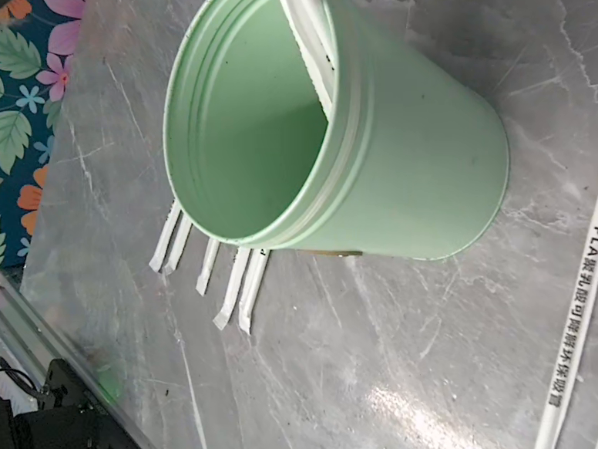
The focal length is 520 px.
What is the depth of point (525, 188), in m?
0.293
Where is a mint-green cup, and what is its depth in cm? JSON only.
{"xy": [388, 180], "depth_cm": 21.0}
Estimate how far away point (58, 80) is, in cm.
70.4
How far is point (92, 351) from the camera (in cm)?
55.9
